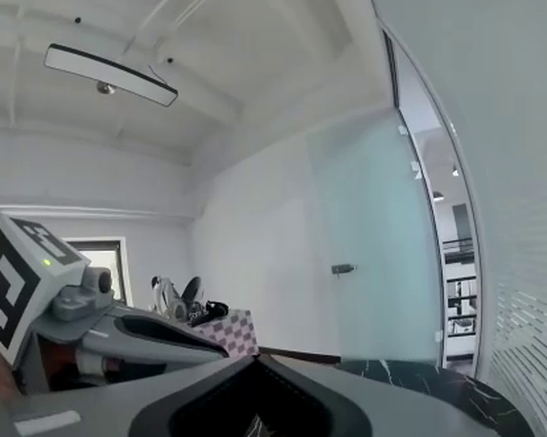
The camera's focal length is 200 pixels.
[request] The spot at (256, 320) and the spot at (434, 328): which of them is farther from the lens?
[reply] The spot at (256, 320)
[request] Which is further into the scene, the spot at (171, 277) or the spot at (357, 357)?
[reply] The spot at (171, 277)
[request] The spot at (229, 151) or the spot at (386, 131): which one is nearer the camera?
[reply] The spot at (386, 131)
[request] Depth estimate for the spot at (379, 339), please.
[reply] 4.8 feet
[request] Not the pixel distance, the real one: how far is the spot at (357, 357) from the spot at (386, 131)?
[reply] 7.0 feet
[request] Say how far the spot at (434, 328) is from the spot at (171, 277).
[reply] 10.8 feet
